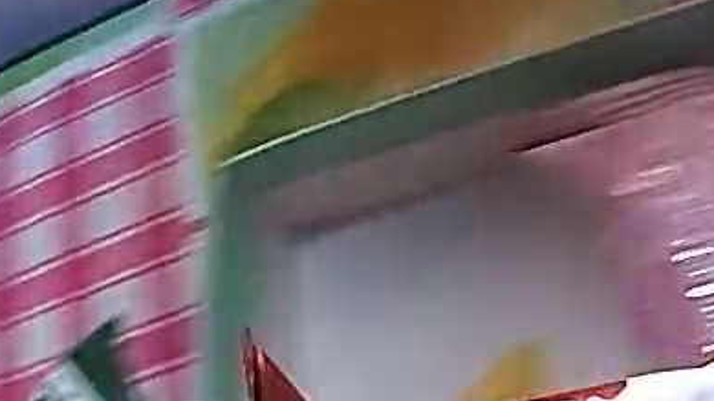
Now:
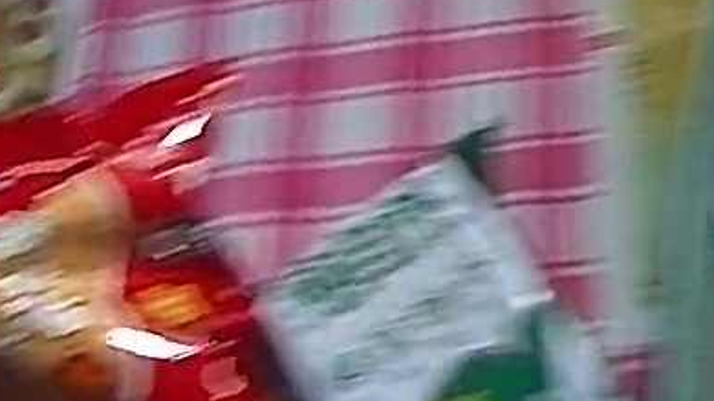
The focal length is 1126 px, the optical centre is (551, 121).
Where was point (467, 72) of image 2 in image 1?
[108, 275]
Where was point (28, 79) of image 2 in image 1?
out of view
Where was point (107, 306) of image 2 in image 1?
out of view
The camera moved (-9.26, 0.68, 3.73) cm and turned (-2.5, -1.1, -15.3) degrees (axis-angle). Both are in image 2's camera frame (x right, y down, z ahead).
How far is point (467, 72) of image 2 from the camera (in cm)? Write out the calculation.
Same point in image 1: (108, 275)
Lens distortion: too large to triangulate
Estimated depth: about 22.6 cm
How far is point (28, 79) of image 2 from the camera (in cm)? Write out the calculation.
Same point in image 1: out of view, so can't triangulate
Estimated depth: about 25.2 cm
